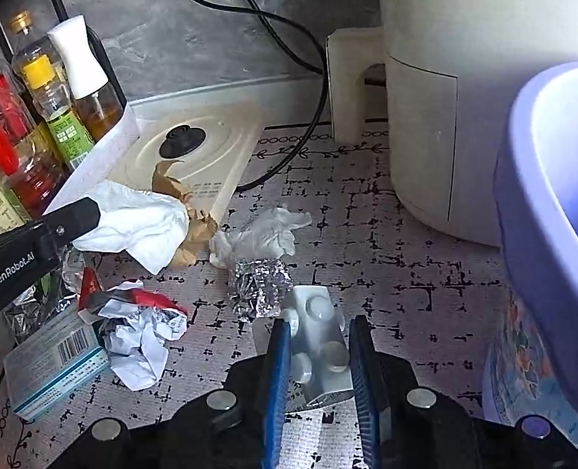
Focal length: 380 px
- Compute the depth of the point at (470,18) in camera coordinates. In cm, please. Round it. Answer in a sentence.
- The camera is separated from the point at (470,18) by 15 centimeters.
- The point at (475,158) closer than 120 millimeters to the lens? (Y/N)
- N.
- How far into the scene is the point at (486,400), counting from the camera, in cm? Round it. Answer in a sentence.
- The point at (486,400) has a depth from the camera of 16 centimeters.
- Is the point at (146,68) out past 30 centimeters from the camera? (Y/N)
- Y.
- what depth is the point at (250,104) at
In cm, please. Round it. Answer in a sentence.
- The camera is separated from the point at (250,104) by 44 centimeters.
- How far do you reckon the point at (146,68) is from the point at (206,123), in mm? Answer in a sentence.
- The real-world distance between the point at (146,68) and the point at (206,123) is approximately 133 millimeters.
